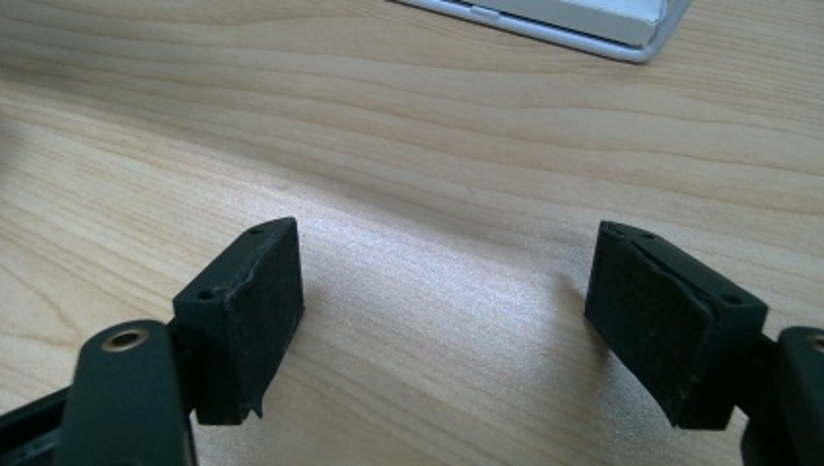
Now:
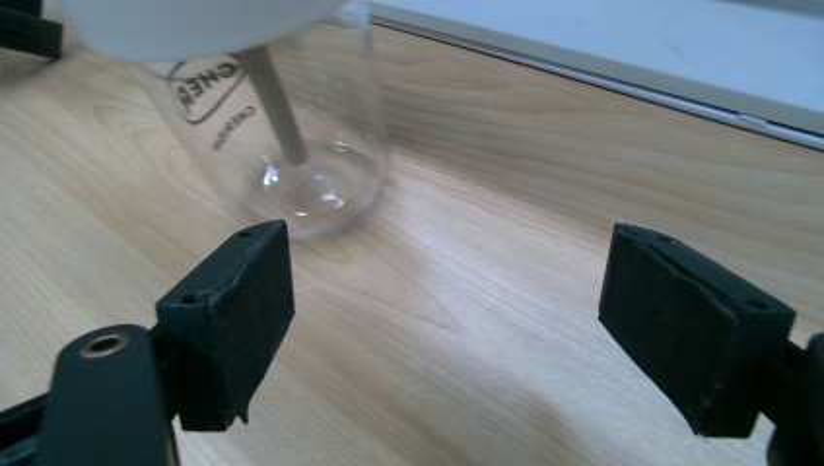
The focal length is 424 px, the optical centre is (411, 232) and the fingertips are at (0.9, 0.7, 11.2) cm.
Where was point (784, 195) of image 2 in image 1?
[512, 99]
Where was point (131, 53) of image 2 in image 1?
out of view
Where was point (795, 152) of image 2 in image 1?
[530, 47]
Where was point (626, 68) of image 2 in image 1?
out of view
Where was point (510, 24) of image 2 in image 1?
out of view
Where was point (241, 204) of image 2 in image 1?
out of view
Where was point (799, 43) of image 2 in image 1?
out of view
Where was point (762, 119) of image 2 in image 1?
[495, 10]
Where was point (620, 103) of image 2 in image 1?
[350, 3]
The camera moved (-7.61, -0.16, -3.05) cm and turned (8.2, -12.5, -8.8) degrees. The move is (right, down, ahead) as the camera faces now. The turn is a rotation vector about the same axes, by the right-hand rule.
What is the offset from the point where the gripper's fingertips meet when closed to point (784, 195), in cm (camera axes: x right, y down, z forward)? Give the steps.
In image 1: (512, 99)
Lens distortion: small
Corrected for the turn = (512, 99) rotated by (-8.2, 12.5, 8.8) degrees = (628, 180)
Parallax in x = 628 − 784 = -156 px
Pixels from centre = 628 − 411 = 217 px
Depth = (focal length × move right − pixels from centre × move ahead) / parallax = (424 × (-7.61) − 217 × (-3.05)) / (-156) = (-3226.64 − (-661.85)) / (-156) = -2564.79 / (-156) = 16.4 cm
Right of the camera ≈ 14.6 cm
Down from the camera ≈ -1.5 cm
Offset = (right, down, depth) − fingertips = (14.6, -1.5, 16.4) − (0.9, 0.7, 11.2) = (13.7, -2.2, 5.2) cm
Between the fingers? no
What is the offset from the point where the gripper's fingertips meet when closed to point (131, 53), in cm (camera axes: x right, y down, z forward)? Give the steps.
In image 1: out of view, so can't triangulate
Depth ≈ 9.8 cm
Right of the camera = (x − centre x) × depth / focal length = (131 − 411) × 9.8 / 424 = -6.5 cm
Down from the camera = (y − centre y) × depth / focal length = (53 − 232) × 9.8 / 424 = -4.1 cm
Offset = (right, down, depth) − fingertips = (-6.5, -4.1, 9.8) − (0.9, 0.7, 11.2) = (-7.4, -4.8, -1.4) cm
Between the fingers? no
